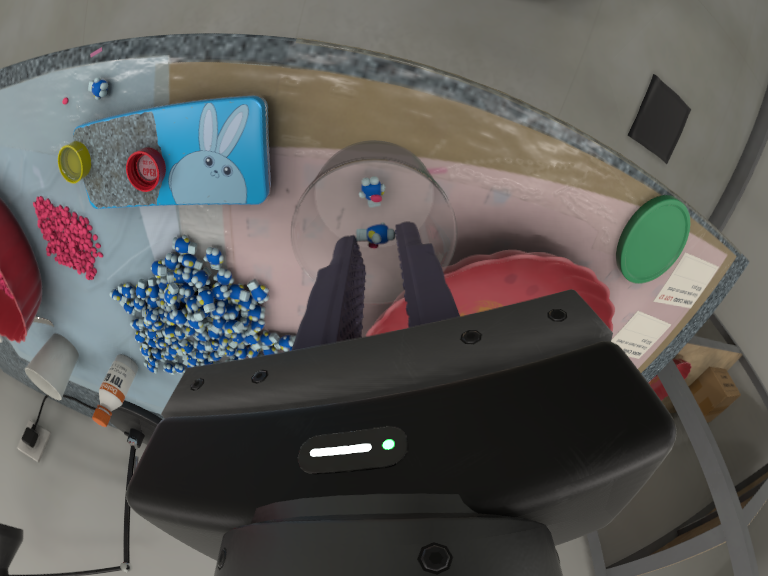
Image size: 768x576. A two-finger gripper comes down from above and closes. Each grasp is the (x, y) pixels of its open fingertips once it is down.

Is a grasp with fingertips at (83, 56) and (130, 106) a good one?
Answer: No

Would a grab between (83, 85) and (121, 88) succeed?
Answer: Yes

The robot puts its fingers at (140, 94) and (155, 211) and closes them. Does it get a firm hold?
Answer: Yes

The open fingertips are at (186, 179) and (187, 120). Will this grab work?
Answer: No

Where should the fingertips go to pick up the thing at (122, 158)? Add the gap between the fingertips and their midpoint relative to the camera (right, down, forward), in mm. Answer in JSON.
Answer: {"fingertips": [[149, 91], [169, 210]], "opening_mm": 90, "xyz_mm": [-155, -92, 173]}

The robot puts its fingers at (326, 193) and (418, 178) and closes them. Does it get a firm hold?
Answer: Yes

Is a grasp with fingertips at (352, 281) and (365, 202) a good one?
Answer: No

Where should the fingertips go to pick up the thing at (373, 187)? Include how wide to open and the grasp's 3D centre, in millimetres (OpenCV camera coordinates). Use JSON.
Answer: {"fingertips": [[344, 180], [399, 194]], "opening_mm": 37, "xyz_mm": [-8, -65, 204]}

